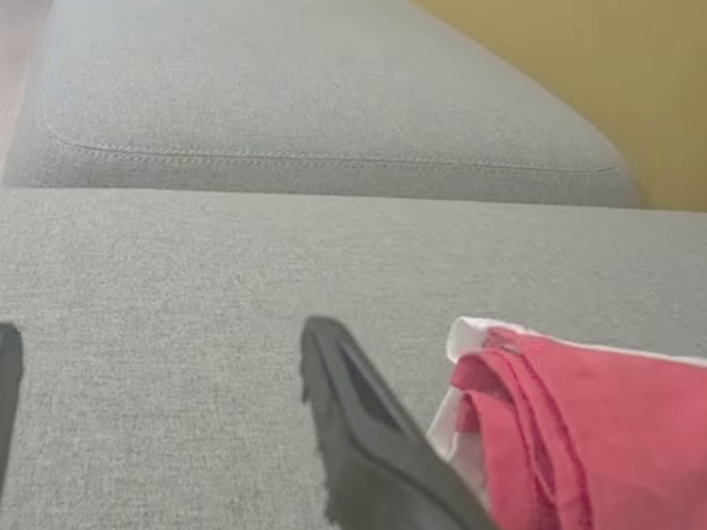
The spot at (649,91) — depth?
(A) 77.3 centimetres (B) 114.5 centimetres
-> A
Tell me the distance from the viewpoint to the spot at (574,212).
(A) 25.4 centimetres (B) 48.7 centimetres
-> B
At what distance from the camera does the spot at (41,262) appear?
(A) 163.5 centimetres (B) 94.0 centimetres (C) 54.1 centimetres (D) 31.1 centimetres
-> D
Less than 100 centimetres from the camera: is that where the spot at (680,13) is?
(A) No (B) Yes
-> B
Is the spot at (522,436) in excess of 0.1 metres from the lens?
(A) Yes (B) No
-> A
